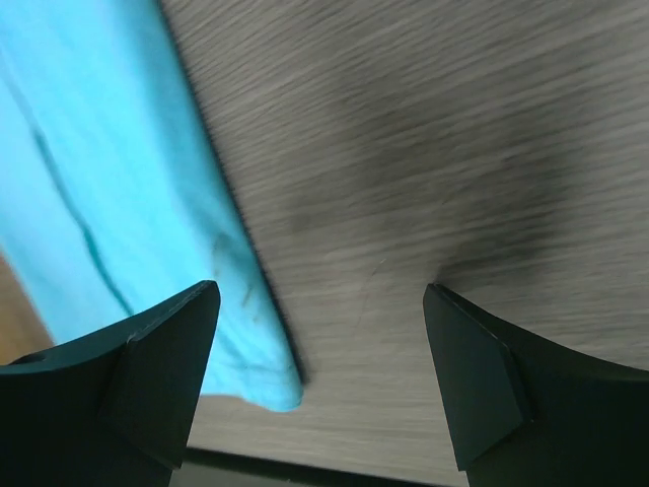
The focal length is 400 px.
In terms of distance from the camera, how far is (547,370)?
0.069 meters

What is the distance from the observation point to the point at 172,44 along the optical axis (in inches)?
6.06

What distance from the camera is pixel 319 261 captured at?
0.170 m

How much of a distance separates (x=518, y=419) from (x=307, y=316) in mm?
118

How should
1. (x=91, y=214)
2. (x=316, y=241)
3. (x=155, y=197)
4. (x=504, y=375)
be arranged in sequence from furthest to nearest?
(x=91, y=214)
(x=155, y=197)
(x=316, y=241)
(x=504, y=375)

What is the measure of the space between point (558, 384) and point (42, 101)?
246 mm

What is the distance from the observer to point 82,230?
233mm

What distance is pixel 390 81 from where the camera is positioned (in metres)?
0.127

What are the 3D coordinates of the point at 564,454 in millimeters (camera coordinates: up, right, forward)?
(-35, 40, 66)

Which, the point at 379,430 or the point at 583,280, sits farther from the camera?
the point at 379,430

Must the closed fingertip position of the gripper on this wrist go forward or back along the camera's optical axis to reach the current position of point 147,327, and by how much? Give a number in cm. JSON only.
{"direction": "back", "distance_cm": 5.3}

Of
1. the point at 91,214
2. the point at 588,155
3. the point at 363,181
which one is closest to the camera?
the point at 588,155

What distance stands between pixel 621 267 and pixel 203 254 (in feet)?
0.555

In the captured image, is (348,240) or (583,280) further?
(348,240)

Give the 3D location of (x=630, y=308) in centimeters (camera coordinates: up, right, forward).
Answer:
(-2.1, 9.8, 12.6)

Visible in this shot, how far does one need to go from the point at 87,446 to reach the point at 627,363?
15.9 centimetres

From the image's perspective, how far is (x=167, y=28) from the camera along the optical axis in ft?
0.501

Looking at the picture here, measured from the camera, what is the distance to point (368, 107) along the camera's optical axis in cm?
13.4

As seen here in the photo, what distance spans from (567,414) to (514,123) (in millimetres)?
86

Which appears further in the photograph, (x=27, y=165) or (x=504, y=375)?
(x=27, y=165)

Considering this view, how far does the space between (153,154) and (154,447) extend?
0.432 feet

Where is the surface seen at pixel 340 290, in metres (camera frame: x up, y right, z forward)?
(-0.021, 0.006, 0.172)

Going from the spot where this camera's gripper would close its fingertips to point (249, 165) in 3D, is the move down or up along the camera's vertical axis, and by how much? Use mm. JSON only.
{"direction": "up", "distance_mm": 50}

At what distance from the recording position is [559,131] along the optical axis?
114 millimetres

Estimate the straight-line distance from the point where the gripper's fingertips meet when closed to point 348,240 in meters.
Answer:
0.024

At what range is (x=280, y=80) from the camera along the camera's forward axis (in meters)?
0.142

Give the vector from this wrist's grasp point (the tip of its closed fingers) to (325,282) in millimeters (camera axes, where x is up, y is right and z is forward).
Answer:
(1, 2, 24)
